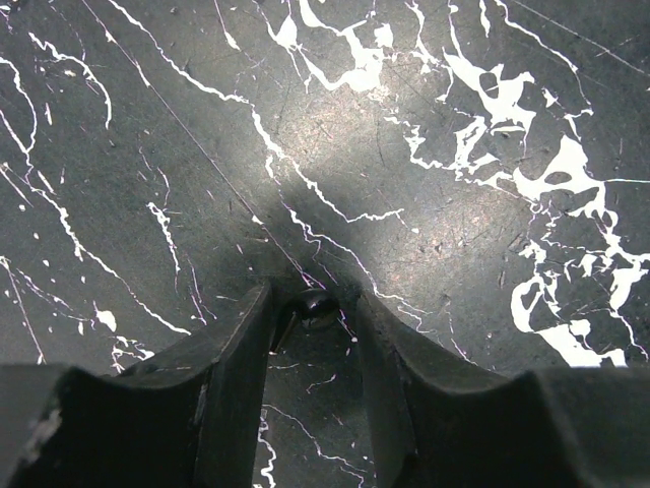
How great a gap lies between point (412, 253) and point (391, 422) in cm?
8.1

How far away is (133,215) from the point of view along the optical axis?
14.6 cm

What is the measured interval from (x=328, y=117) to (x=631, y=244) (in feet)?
0.407

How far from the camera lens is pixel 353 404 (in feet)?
0.516

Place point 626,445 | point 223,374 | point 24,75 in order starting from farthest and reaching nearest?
point 24,75 > point 223,374 > point 626,445

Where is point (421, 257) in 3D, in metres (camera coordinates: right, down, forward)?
(0.039, 0.004, 0.149)

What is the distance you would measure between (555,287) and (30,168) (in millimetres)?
201

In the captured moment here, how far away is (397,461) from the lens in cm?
7.2

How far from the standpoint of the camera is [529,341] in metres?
0.155

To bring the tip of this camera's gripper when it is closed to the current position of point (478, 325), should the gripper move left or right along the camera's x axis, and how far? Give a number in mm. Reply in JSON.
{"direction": "right", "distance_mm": 64}

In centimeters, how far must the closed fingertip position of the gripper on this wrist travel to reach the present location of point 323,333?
1.6

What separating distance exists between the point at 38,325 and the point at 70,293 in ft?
0.062

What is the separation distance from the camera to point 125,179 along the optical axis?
0.473ft

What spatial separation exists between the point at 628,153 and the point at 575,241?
0.037 metres

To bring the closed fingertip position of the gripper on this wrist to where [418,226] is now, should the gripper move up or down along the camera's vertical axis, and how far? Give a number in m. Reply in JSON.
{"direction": "up", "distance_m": 0.026}

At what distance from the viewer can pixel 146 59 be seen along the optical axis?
5.45 inches

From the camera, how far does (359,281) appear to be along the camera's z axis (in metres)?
0.150

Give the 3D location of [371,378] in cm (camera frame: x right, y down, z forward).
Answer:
(1.4, 3.6, 10.7)

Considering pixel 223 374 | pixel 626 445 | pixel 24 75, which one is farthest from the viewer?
pixel 24 75

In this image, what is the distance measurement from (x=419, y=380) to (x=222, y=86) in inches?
4.70

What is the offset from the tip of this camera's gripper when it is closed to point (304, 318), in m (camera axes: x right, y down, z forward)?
(-0.003, 0.008, 0.002)

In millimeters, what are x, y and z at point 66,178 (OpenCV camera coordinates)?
(-92, -25, 144)

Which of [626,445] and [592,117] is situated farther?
[592,117]

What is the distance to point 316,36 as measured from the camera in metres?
0.138

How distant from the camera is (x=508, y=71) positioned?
140 mm

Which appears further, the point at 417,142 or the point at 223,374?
the point at 417,142
